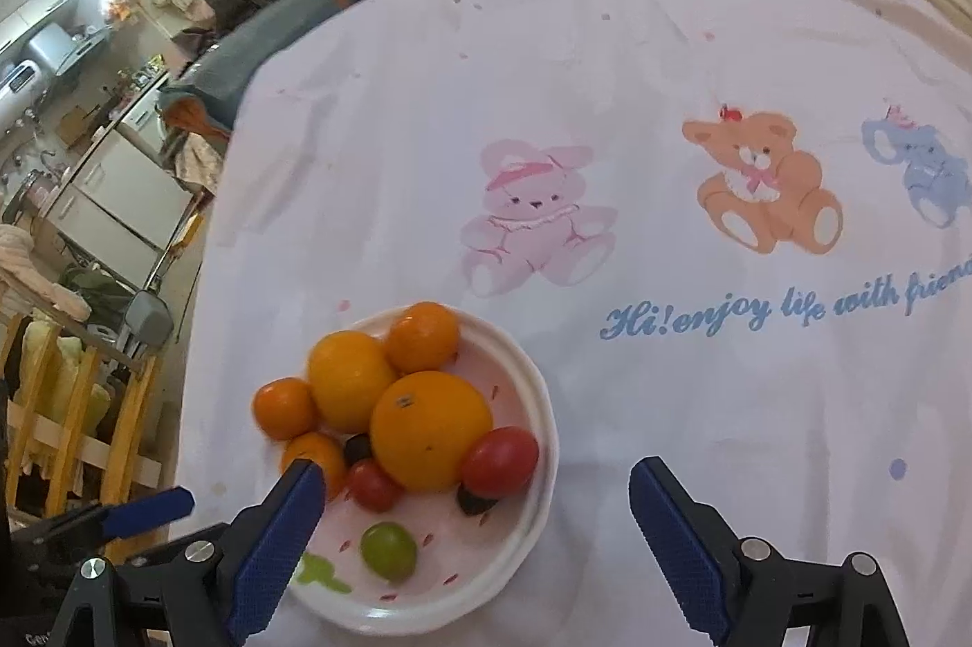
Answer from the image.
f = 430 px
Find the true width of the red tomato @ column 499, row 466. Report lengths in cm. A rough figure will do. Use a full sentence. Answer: A grasp on the red tomato @ column 499, row 466 requires a jaw opening of about 3 centimetres.
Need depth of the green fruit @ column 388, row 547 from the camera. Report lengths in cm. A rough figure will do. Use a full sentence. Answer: The green fruit @ column 388, row 547 is at a depth of 20 centimetres.
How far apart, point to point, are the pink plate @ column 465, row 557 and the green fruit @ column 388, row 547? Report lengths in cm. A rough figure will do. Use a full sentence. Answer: The pink plate @ column 465, row 557 and the green fruit @ column 388, row 547 are 4 centimetres apart.
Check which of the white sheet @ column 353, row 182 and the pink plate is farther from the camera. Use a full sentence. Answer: Ranking the white sheet @ column 353, row 182 and the pink plate by depth, the farther comes out as the white sheet.
